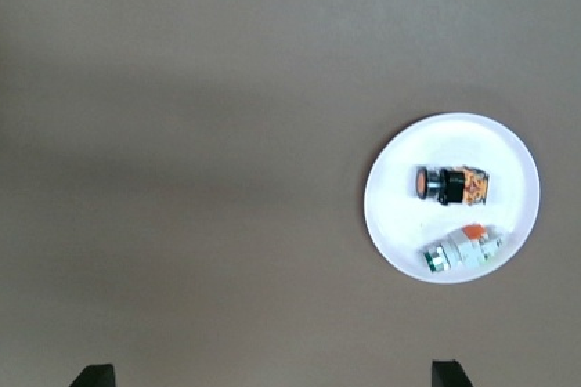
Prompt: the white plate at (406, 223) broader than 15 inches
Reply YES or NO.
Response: NO.

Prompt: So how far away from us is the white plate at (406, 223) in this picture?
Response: 573 millimeters from the camera.

